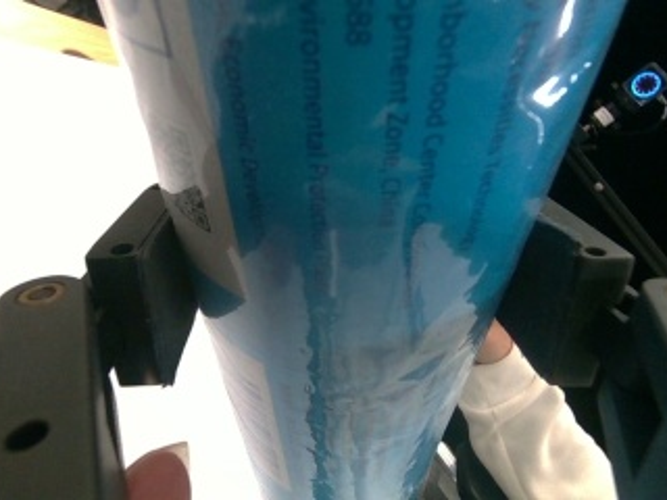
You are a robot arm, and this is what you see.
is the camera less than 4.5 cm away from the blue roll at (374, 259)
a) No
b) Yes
a) No
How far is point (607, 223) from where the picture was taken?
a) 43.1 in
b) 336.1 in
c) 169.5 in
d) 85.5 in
a) 43.1 in
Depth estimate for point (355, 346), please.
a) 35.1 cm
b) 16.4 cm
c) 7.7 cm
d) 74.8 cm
c) 7.7 cm
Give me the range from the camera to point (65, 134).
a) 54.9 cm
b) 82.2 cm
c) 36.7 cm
c) 36.7 cm
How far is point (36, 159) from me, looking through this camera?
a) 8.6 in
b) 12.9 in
b) 12.9 in
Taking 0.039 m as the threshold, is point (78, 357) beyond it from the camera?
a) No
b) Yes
b) Yes
